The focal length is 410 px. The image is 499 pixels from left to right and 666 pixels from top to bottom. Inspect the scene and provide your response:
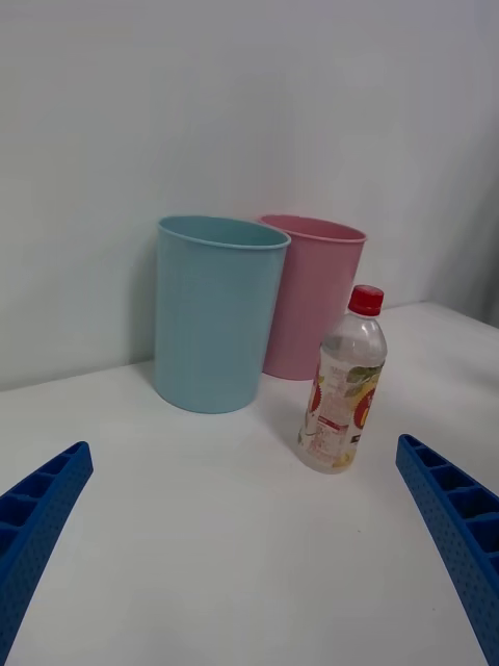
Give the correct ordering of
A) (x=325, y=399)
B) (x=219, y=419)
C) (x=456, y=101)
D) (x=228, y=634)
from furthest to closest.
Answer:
1. (x=456, y=101)
2. (x=219, y=419)
3. (x=325, y=399)
4. (x=228, y=634)

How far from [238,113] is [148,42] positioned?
0.457ft

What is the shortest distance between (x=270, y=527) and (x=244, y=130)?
49.2cm

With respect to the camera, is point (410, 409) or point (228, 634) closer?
point (228, 634)

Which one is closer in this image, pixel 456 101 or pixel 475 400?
pixel 475 400

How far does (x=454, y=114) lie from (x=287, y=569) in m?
0.886

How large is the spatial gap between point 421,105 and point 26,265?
727 mm

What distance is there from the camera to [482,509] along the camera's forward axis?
0.110 m

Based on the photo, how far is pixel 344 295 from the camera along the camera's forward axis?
0.564m

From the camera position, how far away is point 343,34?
595 mm

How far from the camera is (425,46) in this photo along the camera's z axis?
0.697 meters

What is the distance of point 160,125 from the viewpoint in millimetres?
488

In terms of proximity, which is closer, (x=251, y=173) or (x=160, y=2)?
(x=160, y=2)

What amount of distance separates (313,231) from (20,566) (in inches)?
24.04

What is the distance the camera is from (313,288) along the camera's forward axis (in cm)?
53.7

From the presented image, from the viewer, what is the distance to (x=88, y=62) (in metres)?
0.424

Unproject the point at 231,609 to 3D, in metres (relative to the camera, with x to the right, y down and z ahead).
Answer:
(-0.012, 0.190, 0.281)

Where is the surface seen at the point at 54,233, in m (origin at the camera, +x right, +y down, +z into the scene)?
(-0.220, -0.116, 0.463)

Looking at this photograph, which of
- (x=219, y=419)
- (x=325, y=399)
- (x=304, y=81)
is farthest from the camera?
(x=304, y=81)

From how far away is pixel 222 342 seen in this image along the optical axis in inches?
18.02

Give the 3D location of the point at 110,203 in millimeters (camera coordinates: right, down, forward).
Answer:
(-164, -157, 485)

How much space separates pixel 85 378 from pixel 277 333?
261 mm

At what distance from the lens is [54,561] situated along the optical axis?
0.967ft
